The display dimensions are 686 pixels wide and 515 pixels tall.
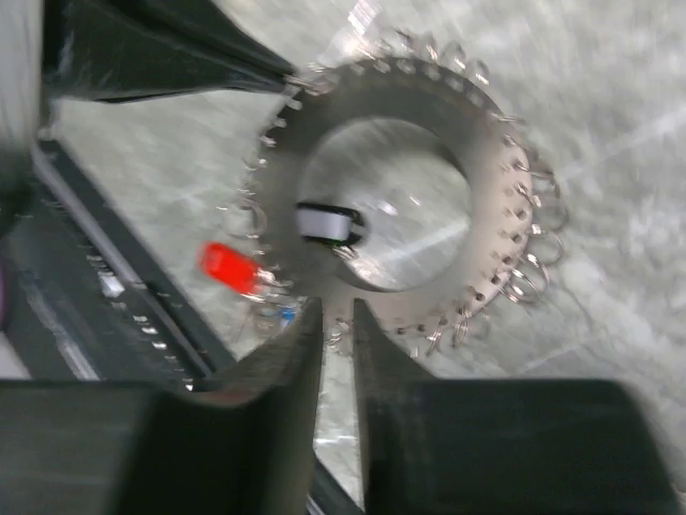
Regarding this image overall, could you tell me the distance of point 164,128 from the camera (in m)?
0.29

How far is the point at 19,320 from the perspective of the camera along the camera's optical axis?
0.34 meters

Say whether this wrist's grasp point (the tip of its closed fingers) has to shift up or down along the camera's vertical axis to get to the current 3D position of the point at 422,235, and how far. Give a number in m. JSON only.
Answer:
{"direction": "up", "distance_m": 0.029}

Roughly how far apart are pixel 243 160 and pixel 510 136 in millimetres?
158

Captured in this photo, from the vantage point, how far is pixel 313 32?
247 mm

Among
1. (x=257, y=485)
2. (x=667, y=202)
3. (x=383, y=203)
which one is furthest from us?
(x=383, y=203)

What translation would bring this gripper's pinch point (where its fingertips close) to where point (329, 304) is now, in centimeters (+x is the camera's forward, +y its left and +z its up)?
(7.9, 0.6, -0.8)

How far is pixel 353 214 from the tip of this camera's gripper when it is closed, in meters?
0.09

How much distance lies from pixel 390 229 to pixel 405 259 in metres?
0.02

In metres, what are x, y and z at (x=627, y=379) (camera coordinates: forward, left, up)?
(0.190, -0.126, -0.056)

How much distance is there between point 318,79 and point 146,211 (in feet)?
0.56

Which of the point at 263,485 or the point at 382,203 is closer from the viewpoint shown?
the point at 263,485

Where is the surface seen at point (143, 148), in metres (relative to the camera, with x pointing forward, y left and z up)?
(0.295, 0.146, 0.075)

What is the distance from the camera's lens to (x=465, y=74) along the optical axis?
21.6 centimetres

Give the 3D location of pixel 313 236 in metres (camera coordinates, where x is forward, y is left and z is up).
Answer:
(0.236, 0.021, 0.011)

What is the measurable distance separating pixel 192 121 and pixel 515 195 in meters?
0.21

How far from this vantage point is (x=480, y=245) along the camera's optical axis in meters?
0.21

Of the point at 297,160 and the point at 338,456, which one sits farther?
the point at 338,456

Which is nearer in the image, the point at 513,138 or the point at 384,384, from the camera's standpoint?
the point at 384,384

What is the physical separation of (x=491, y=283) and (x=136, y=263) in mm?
241

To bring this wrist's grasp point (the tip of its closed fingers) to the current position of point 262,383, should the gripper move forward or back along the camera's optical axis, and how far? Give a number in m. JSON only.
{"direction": "back", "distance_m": 0.072}

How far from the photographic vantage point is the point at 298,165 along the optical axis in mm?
222

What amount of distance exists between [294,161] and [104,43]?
11.9cm

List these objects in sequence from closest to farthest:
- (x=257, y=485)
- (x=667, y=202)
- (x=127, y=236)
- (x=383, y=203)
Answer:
(x=257, y=485) < (x=667, y=202) < (x=383, y=203) < (x=127, y=236)

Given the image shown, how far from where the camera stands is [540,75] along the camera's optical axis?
7.98 inches

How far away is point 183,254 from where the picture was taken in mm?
282

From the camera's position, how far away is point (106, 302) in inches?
12.04
